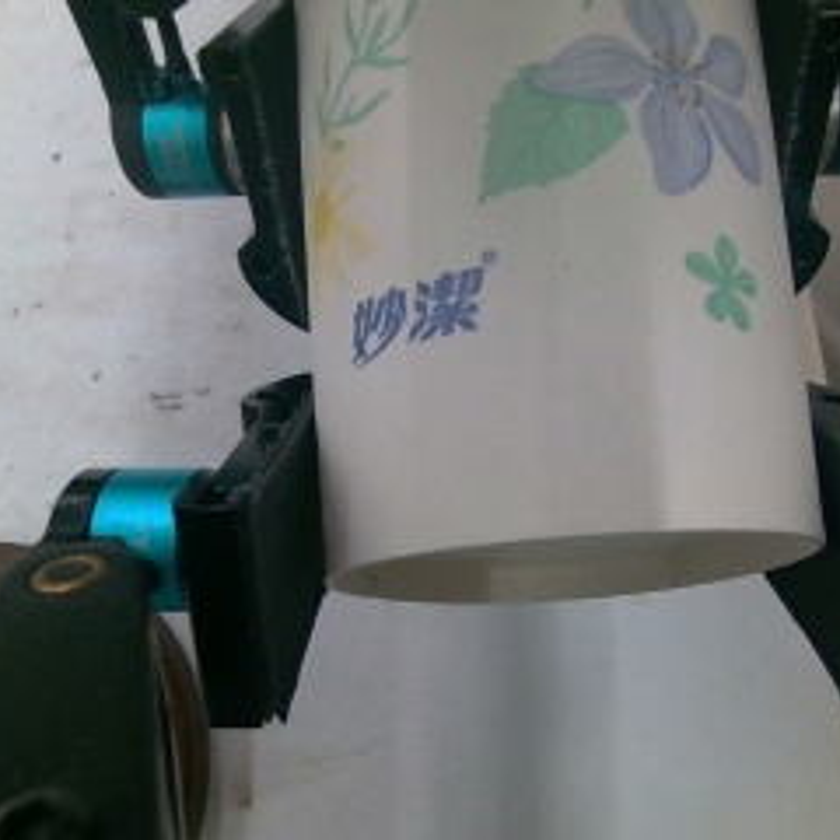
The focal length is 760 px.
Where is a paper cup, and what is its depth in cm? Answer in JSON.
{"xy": [565, 428], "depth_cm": 6.0}
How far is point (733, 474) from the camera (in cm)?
6.2
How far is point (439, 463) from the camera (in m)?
0.062
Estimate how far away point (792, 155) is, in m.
0.089
